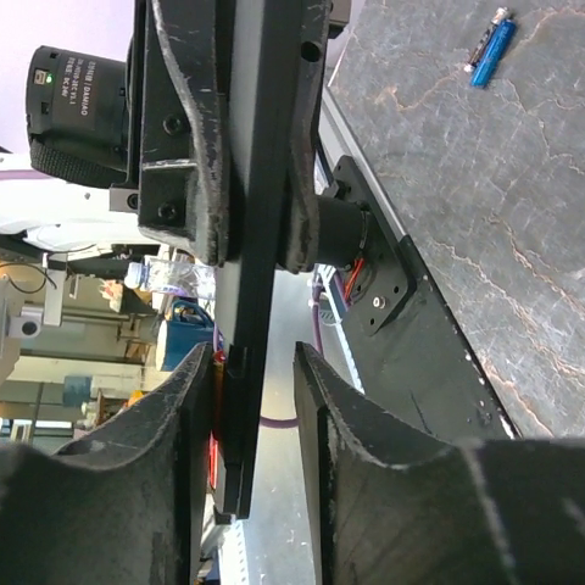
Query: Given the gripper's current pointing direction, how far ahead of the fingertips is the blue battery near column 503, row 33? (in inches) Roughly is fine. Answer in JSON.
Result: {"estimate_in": 10}
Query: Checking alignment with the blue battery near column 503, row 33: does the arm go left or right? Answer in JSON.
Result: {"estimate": "right"}
